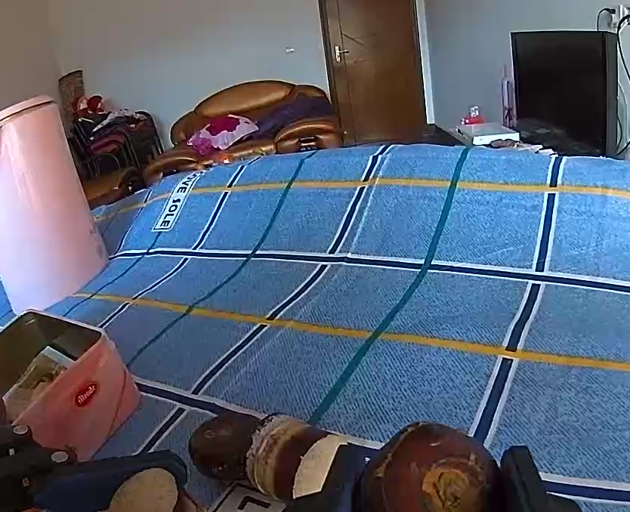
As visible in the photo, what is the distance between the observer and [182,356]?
29.0 centimetres

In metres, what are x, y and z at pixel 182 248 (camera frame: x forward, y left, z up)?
(0.457, 0.134, 0.011)

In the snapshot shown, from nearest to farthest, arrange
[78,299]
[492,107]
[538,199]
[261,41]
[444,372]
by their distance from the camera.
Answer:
[444,372]
[538,199]
[78,299]
[492,107]
[261,41]

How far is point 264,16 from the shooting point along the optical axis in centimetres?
384.6

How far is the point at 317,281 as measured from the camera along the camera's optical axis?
1.110 ft

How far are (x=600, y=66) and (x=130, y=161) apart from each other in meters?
3.598

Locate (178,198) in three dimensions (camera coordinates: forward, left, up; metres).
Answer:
(0.515, 0.157, 0.069)

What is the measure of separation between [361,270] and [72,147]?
4.264 m

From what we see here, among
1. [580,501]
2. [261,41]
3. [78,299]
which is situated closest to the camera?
[580,501]

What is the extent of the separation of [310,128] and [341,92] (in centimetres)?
108.5

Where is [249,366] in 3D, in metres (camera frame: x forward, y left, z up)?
(0.261, 0.039, -0.062)

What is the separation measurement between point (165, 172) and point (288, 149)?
98.6cm

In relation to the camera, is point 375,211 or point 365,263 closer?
point 365,263

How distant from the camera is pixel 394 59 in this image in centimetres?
413.2

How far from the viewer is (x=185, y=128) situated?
3.814m

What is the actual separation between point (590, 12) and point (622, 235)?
1720mm

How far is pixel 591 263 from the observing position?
26.4 cm

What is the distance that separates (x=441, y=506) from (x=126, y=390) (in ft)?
0.709

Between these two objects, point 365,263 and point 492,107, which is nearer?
point 365,263

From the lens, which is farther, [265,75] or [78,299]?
[265,75]

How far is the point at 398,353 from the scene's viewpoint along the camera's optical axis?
243mm

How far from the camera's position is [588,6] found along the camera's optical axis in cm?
141.8

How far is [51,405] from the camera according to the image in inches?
8.16
